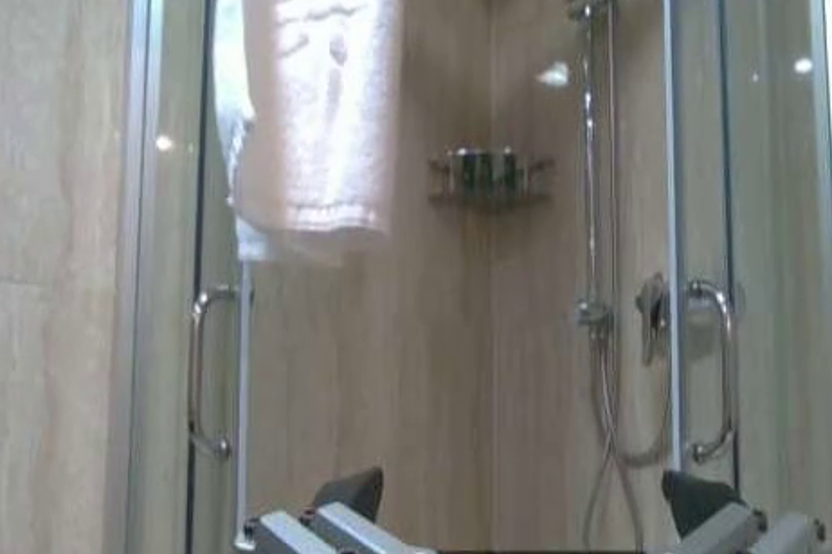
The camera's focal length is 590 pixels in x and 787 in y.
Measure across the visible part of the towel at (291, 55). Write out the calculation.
True size: about 15.5 cm
Opposite edges: (215, 53), (400, 58)
Size in pixels = sqrt((400 - 215)^2 + (58 - 53)^2) = 185 px
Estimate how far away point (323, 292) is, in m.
1.276
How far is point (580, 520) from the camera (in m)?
1.295
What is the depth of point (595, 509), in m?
1.275
